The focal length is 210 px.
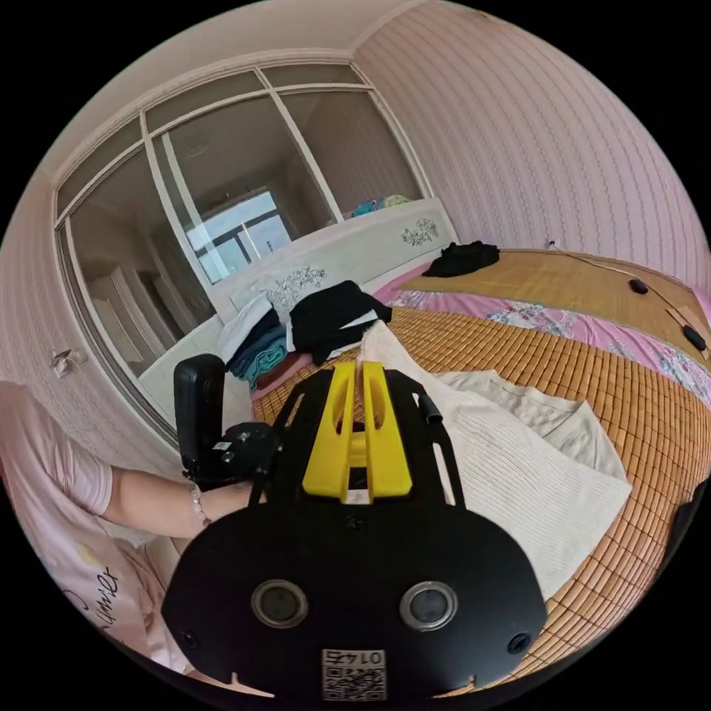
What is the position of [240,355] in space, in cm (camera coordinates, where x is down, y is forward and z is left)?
(-2.4, 71.6, 44.3)

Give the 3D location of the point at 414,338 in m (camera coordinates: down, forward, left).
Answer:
(-0.080, 0.671, -0.192)

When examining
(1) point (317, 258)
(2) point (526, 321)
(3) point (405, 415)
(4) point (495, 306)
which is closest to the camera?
(3) point (405, 415)

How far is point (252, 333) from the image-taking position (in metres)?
0.702

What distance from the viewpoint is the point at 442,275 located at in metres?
1.076

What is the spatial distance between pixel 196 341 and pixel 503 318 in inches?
59.22

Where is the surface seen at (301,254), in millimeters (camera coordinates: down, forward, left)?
(-584, 1015, 304)

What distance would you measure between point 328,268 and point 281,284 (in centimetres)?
27.8

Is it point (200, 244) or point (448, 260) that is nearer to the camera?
point (200, 244)

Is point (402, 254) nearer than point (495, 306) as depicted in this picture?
No

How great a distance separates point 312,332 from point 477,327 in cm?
53.2

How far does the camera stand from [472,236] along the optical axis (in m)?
1.274

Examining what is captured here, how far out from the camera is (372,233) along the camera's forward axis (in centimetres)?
113.8

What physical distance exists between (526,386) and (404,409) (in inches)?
16.81

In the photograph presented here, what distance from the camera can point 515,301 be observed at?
1.964 feet

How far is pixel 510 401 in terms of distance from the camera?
0.337 m

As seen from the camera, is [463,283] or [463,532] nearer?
[463,532]

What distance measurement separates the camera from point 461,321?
2.084 ft

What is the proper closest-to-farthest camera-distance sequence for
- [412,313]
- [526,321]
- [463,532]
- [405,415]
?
[463,532], [405,415], [526,321], [412,313]

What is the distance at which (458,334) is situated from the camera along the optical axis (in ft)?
1.931

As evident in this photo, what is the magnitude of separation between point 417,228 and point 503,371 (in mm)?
1267

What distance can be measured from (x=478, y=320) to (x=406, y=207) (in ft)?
3.615

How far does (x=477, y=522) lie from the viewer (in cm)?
4.1
